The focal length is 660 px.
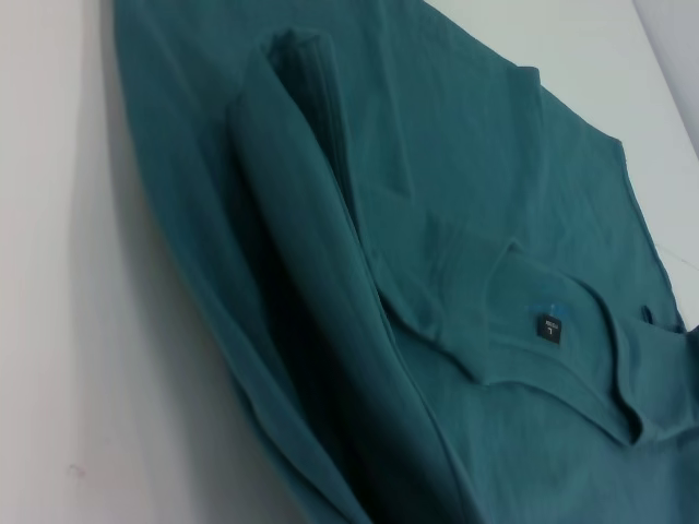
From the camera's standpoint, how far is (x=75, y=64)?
241mm

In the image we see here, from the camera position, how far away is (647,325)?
1.637 ft

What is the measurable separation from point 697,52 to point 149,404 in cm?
98.0

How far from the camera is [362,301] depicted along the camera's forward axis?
23.3 cm

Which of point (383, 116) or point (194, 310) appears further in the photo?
point (383, 116)

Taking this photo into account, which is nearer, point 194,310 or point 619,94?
point 194,310

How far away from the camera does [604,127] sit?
65.0cm

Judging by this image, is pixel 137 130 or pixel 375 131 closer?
pixel 137 130

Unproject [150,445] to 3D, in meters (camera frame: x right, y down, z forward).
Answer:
(-0.057, 0.054, 0.200)

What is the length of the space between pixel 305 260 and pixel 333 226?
1.6 centimetres

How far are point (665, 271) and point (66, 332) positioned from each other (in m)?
0.532

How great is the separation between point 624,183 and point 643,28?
50.8 cm

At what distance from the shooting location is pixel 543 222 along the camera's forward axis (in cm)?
45.4

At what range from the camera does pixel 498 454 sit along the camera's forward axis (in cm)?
30.4

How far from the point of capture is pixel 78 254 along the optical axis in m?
0.210

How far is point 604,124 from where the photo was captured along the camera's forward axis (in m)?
0.653

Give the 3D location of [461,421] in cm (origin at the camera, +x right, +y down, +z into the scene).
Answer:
(5.3, 6.9, 29.5)
